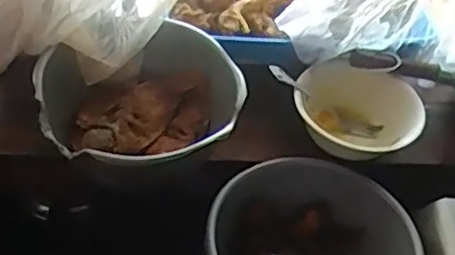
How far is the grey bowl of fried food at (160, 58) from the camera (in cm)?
73.2
